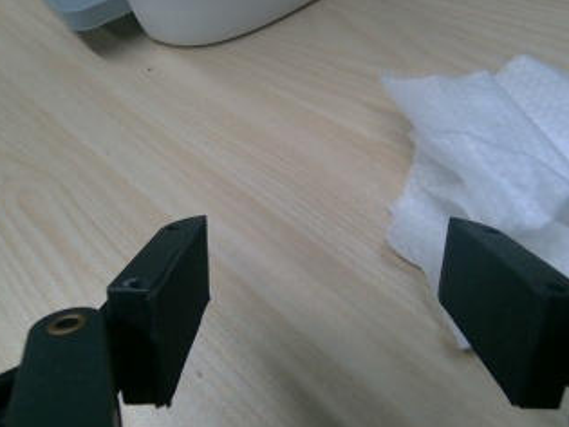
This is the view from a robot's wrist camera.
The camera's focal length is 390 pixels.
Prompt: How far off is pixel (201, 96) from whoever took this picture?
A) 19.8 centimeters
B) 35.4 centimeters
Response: A)

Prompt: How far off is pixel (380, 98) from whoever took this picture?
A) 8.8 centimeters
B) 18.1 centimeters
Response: B)

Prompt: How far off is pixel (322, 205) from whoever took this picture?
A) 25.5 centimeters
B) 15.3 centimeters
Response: B)

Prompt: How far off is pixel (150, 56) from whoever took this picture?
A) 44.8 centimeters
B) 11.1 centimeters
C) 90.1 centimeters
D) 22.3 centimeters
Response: D)

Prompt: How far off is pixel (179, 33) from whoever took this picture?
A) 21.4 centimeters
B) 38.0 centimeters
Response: A)

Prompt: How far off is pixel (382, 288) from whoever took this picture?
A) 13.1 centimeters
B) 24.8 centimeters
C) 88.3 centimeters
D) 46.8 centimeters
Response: A)

